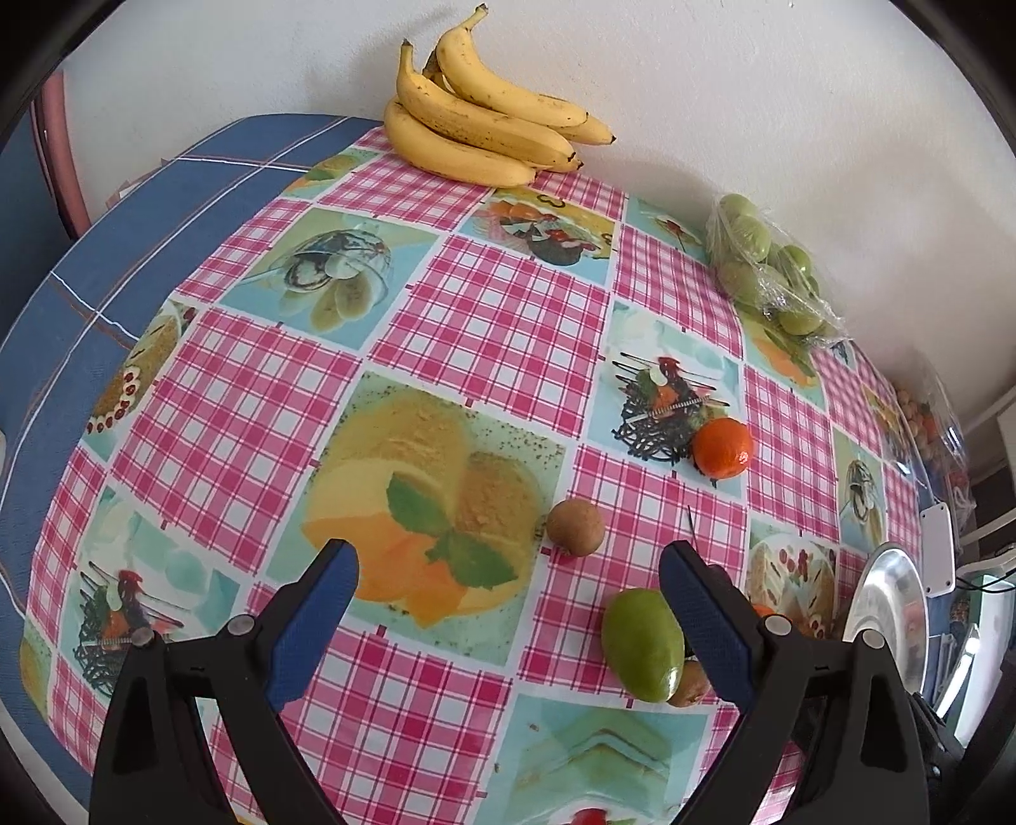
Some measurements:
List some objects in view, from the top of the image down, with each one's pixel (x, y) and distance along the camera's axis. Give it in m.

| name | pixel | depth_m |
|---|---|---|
| yellow banana bunch | [456, 118] | 0.255 |
| yellow banana bunch | [424, 148] | 0.276 |
| green mango | [734, 205] | 0.285 |
| green mango | [748, 235] | 0.264 |
| green mango | [792, 260] | 0.274 |
| bag of green fruit | [760, 267] | 0.259 |
| green mango | [748, 284] | 0.281 |
| green mango | [801, 321] | 0.295 |
| orange tangerine | [722, 448] | 0.194 |
| brown round fruit | [576, 526] | 0.163 |
| green mango | [642, 639] | 0.138 |
| brown round fruit | [694, 683] | 0.141 |

